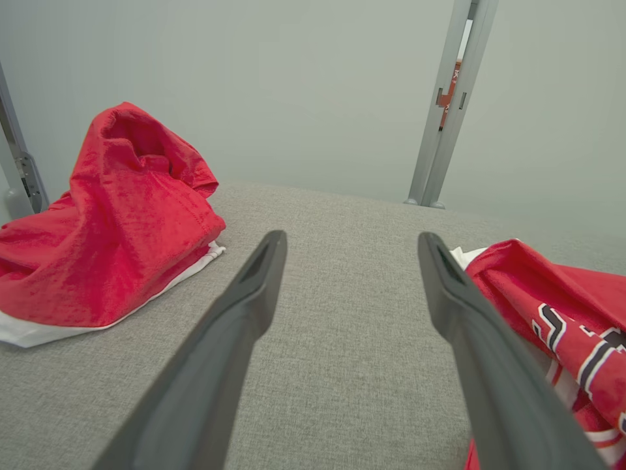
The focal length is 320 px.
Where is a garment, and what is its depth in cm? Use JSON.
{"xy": [85, 258], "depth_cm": 21.6}
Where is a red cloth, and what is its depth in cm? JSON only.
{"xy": [572, 309], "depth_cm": 24.0}
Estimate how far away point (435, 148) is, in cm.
72.2
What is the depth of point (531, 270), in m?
0.253
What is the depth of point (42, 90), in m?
0.687
